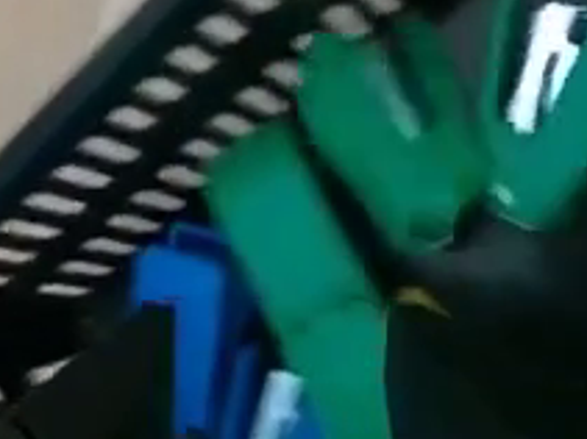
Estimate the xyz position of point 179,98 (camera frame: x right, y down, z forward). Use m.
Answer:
(-0.019, -0.020, 0.147)

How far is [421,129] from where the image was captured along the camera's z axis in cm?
15.7

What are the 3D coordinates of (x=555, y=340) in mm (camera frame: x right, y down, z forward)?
(45, 21, 165)

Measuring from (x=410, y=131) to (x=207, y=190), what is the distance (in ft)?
0.124

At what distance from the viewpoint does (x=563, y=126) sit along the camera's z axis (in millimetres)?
152

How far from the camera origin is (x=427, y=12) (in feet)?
0.556

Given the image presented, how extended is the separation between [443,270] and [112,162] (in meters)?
0.064

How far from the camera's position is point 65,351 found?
18.2 cm

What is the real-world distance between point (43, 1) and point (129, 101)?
0.075 metres

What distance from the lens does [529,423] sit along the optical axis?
7.6 centimetres

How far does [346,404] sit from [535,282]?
0.135ft

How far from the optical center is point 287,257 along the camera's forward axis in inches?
6.11

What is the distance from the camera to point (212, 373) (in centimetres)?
16.3

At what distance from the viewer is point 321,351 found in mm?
155

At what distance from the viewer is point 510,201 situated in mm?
157

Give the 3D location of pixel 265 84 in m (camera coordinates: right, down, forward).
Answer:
(-0.005, -0.024, 0.161)

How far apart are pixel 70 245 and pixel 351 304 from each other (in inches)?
2.07

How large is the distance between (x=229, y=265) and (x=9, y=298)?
0.138 feet
